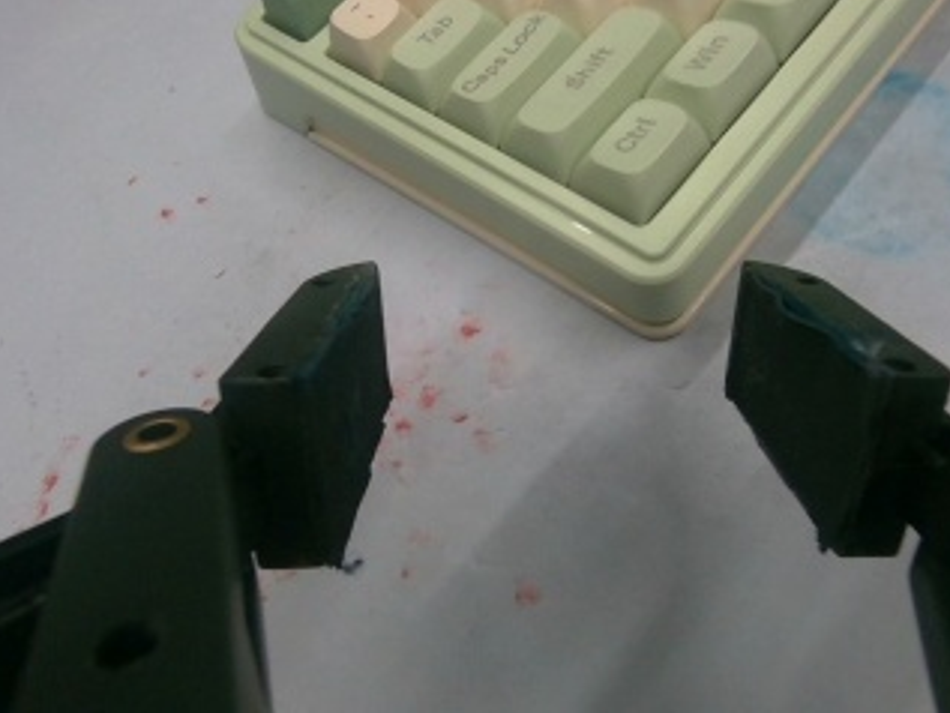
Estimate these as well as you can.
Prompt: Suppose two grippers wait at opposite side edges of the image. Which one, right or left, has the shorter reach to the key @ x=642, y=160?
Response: right

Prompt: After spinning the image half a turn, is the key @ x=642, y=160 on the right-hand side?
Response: no

